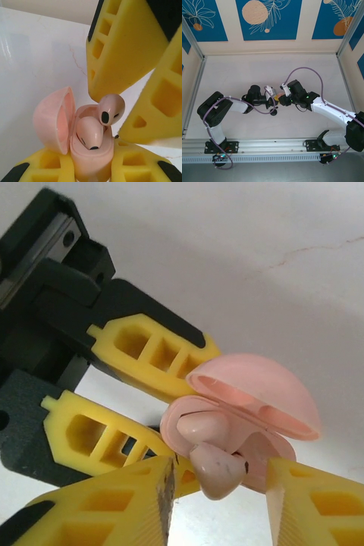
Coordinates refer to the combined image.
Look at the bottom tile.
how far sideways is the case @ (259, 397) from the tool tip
1.1 cm right.
